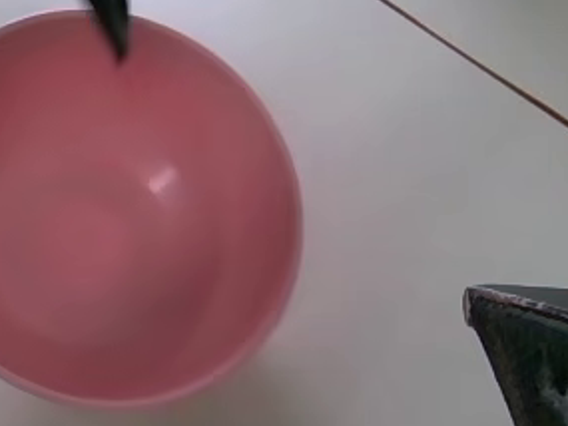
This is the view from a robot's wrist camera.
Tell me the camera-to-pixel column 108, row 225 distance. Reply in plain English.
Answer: Pixel column 108, row 225 appears at a camera distance of 282 millimeters.
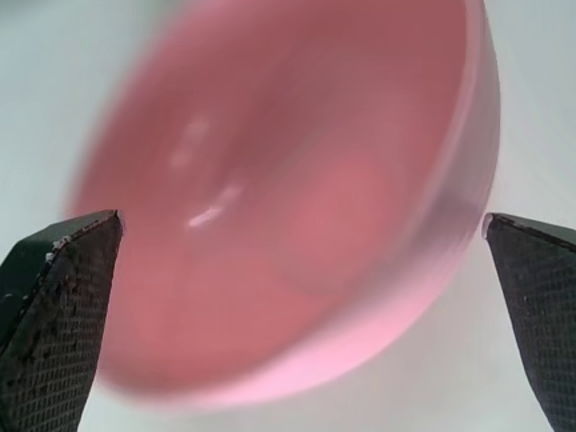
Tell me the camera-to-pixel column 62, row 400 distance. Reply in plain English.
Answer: Pixel column 62, row 400 appears at a camera distance of 70 millimeters.
